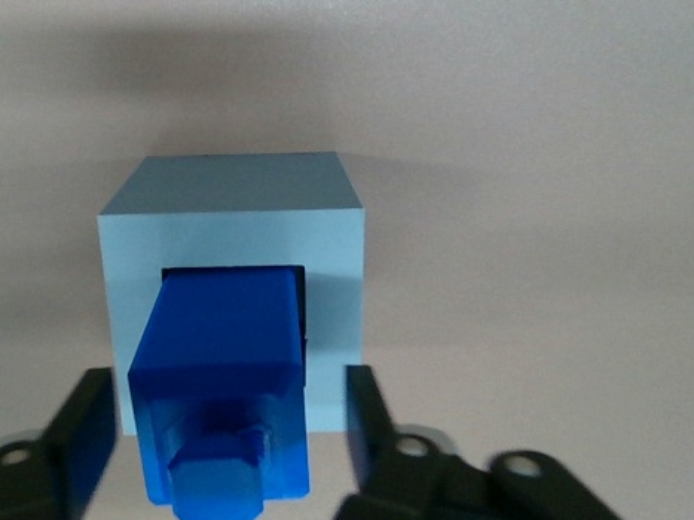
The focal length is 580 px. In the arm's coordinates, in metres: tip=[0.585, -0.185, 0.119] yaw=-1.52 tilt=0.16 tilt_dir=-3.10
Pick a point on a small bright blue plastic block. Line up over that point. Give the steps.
Small bright blue plastic block: pixel (219, 370)
Spot straight below the gripper: (233, 375)
Error right in the image ≈ -0.003 m
Error up in the image ≈ 0.008 m
Image right, in the arm's axes = (cos(yaw), sin(yaw)) = (cos(-1.52), sin(-1.52)) = (0.051, -0.999)
Image up, in the arm's axes = (-sin(yaw), cos(yaw)) = (0.999, 0.051)
Move = error right × image right + error up × image up = -0.003 × (0.051, -0.999) + 0.008 × (0.999, 0.051) = (0.008, 0.003) m
Goal = tip + move = (0.585, -0.185) + (0.008, 0.003) = (0.593, -0.182) m
Distance to move = √(0.008² + 0.003²) = 0.009 m
Lined up already (within 0.02 m)? 0.009 < 0.02, so yes
